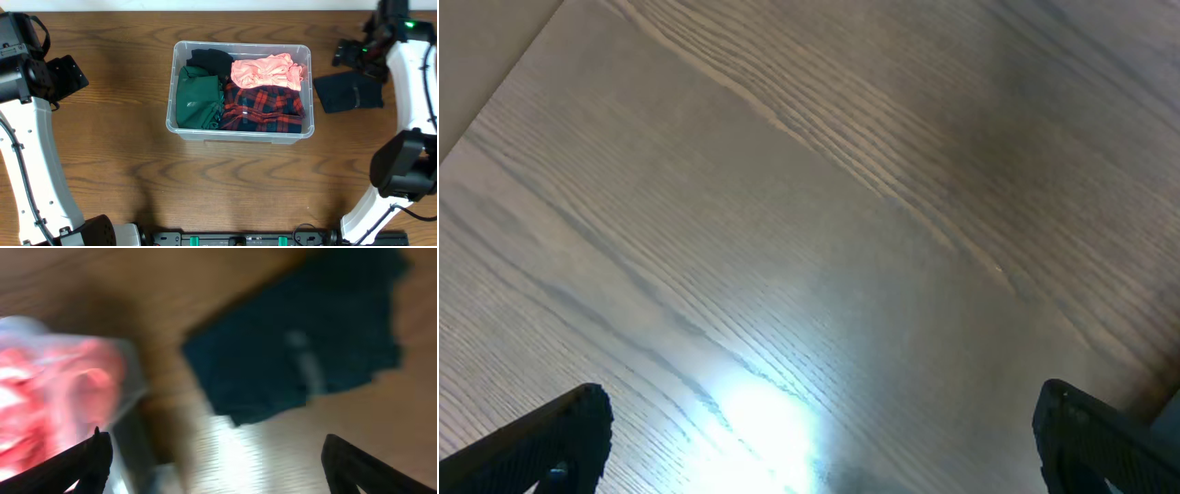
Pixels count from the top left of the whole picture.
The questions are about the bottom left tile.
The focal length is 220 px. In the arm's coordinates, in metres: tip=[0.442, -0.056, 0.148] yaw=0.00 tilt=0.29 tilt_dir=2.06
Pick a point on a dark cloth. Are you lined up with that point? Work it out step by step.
Dark cloth: at (299, 350)
Where the gripper would land: (236, 380)
Offset right in the picture ≈ 0.064 m
Offset up in the picture ≈ 0.032 m
Picture right, in the arm's axes = (cos(yaw), sin(yaw)) = (cos(0.00), sin(0.00)) = (1.000, 0.000)
Picture up, in the arm's axes = (-sin(yaw), cos(yaw)) = (0.000, 1.000)
Move = offset right · picture right + offset up · picture up = 0.064 · (1.000, 0.000) + 0.032 · (0.000, 1.000) = (0.064, 0.032) m
New position = tip + move = (0.442, -0.056) + (0.064, 0.032) = (0.506, -0.024) m
Length of the move = √(0.064² + 0.032²) = 0.072 m
Lined up (within 0.02 m)? 0.072 ≥ 0.02, so no
